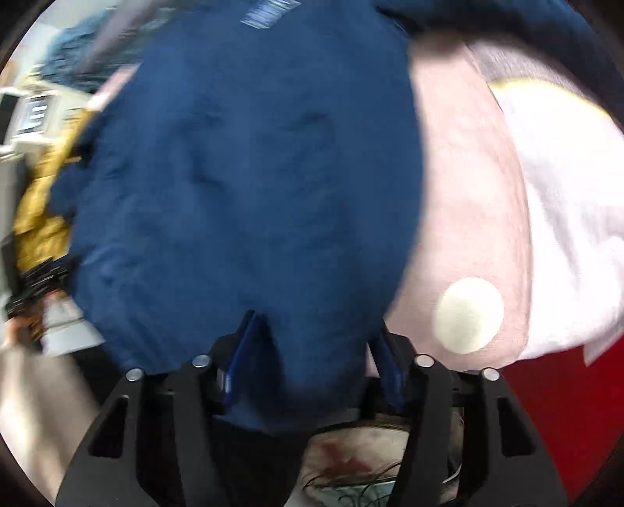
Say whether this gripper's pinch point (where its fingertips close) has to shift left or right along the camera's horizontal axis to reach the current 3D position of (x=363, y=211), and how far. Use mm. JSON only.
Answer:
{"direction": "right", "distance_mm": 29}

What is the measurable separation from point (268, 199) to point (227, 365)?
97mm

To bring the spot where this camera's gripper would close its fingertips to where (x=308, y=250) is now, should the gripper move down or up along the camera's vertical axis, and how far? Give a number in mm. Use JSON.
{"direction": "up", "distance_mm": 38}

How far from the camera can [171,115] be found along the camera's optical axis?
16.0 cm

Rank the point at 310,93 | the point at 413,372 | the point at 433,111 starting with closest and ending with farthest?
the point at 413,372
the point at 310,93
the point at 433,111

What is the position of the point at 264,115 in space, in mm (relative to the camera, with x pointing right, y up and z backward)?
(-31, 92, -140)

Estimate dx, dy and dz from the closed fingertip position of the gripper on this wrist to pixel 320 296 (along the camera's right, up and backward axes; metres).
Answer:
(0.005, 0.012, -0.006)

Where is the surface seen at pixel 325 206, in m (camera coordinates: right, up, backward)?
(0.008, 0.026, -0.135)

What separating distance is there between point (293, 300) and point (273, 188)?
0.068 meters

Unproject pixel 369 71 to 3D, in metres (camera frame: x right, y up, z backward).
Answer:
(0.040, 0.124, -0.126)

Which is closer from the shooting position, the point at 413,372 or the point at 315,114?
the point at 413,372

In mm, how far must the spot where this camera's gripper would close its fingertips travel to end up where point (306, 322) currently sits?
9

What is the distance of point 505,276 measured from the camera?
0.490ft

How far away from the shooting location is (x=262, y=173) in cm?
14.2

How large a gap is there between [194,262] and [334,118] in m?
0.137

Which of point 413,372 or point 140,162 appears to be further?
point 140,162

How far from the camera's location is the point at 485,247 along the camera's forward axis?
15.6 cm

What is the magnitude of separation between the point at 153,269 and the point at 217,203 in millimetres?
84

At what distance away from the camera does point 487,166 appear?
154 mm

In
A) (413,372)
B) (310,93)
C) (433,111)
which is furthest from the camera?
(433,111)

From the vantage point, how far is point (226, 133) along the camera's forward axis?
14.9 cm

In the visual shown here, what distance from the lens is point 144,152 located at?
0.170 m

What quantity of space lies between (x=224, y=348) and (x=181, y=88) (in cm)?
21.1

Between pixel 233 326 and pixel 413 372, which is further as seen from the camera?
pixel 233 326

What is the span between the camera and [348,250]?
0.133 meters

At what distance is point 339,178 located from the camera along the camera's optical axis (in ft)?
0.441

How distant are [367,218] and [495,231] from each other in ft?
0.392
